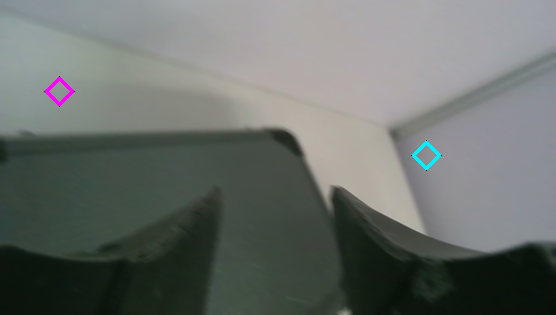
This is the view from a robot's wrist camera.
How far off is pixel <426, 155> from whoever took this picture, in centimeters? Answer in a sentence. Pixel <426, 155> has a depth from the camera of 77.5 cm.
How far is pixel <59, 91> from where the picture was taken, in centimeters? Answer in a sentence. The depth of pixel <59, 91> is 28.6 cm.
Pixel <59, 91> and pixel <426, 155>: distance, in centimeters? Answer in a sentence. The Euclidean distance from pixel <59, 91> to pixel <426, 155> measures 80.1 cm.
